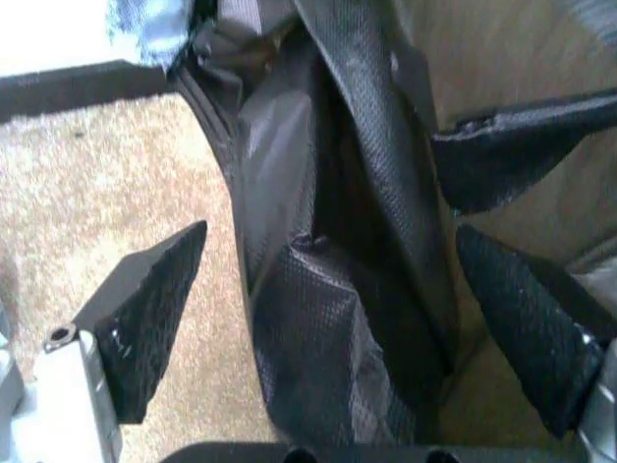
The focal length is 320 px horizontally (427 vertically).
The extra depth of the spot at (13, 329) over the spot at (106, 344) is 27.1 centimeters.
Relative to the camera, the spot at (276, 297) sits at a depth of 10.5 centimeters.
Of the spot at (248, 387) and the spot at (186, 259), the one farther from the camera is the spot at (248, 387).
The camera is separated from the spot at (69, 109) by 41.7 centimeters.
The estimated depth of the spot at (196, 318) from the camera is 36.9 centimeters.
